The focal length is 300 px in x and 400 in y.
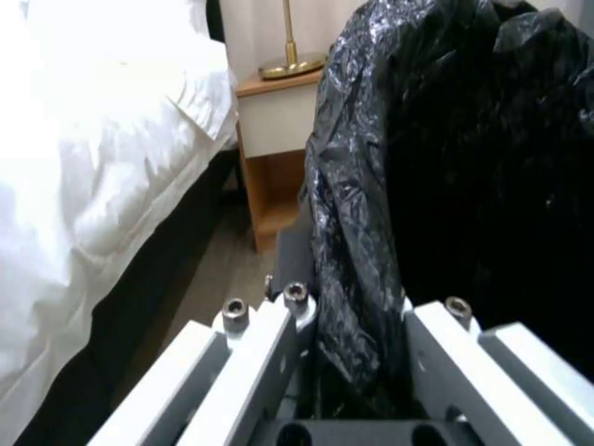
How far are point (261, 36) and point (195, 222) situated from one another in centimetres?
66.6

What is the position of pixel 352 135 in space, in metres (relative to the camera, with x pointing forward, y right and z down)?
(0.104, 0.019, -0.023)

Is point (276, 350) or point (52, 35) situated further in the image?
point (52, 35)

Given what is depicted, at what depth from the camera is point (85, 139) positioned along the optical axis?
1.403 feet

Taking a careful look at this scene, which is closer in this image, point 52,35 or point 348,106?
point 348,106

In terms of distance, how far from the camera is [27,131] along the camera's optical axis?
35.3cm

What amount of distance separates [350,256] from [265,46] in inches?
49.22

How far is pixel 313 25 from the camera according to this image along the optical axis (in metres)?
1.195

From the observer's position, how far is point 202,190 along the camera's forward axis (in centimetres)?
91.9

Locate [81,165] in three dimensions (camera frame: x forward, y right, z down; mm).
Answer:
(408, -293, -59)

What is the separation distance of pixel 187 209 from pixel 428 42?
767mm

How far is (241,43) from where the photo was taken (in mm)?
1222

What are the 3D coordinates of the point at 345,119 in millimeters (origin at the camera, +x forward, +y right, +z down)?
(107, 17, -27)

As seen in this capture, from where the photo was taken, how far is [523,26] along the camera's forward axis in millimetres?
139

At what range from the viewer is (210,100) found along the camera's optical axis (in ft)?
2.386

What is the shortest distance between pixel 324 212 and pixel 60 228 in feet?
1.255

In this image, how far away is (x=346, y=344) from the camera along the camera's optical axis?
9.2cm

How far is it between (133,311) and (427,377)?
0.625 metres

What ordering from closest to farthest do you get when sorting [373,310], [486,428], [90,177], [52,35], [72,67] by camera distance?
[486,428] < [373,310] < [90,177] < [72,67] < [52,35]

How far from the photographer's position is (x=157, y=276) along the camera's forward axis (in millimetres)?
676

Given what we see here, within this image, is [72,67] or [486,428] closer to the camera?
[486,428]

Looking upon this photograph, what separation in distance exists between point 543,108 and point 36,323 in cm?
45.0

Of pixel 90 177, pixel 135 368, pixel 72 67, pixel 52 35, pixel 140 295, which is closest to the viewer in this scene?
pixel 90 177
